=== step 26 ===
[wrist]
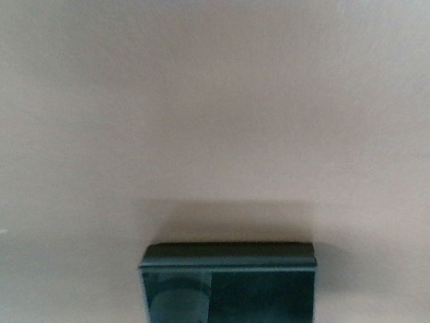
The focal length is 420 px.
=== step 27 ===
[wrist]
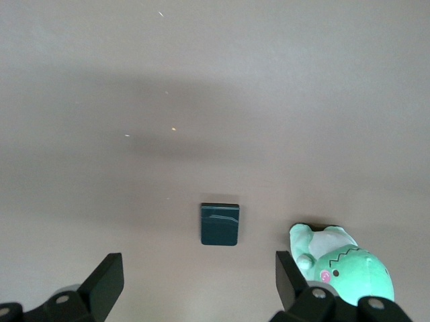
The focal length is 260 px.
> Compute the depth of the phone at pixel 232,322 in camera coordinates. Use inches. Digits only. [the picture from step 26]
6.6
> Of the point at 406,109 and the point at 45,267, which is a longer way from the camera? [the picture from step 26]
point at 45,267
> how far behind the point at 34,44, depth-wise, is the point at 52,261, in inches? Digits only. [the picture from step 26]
1.4
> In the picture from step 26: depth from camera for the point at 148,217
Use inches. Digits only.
6.7
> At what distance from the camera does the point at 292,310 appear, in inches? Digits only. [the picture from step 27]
3.7
